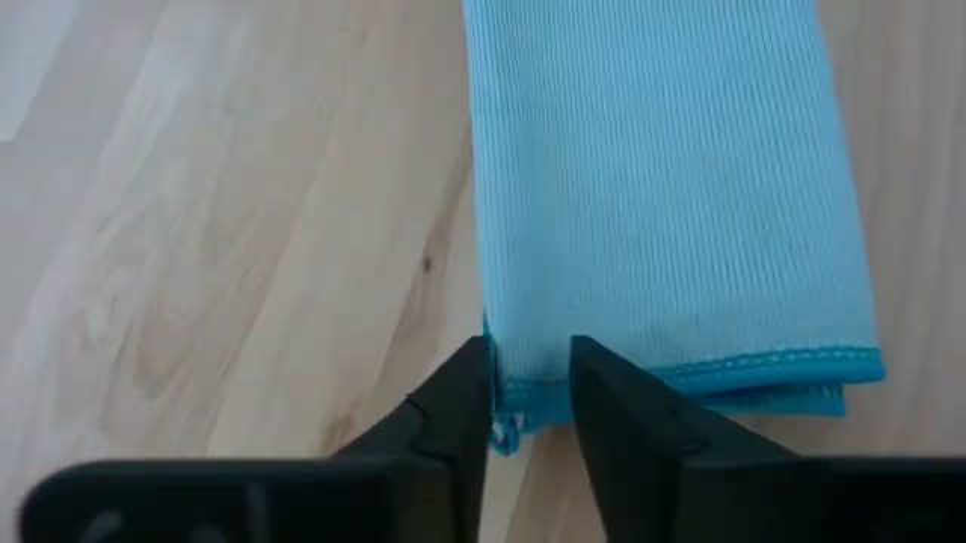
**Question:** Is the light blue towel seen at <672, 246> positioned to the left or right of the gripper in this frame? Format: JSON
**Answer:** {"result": "right"}

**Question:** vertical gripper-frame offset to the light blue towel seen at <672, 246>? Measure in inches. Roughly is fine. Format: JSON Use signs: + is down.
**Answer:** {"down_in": -1}

